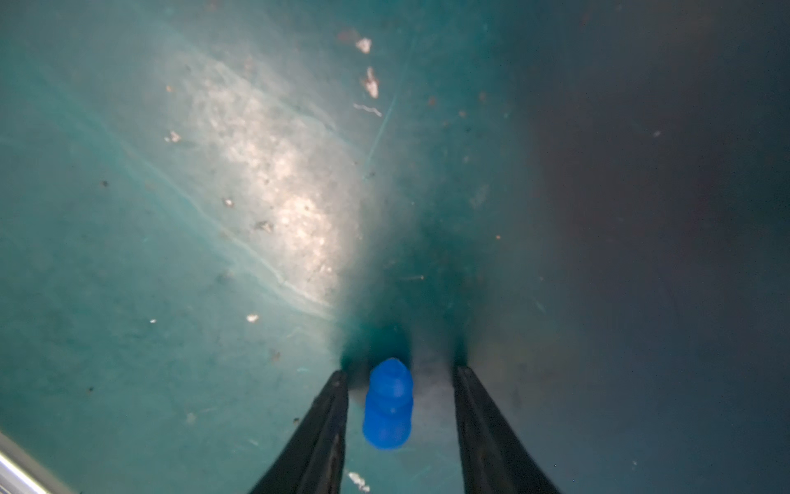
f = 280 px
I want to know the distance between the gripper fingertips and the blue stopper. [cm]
1.0 cm
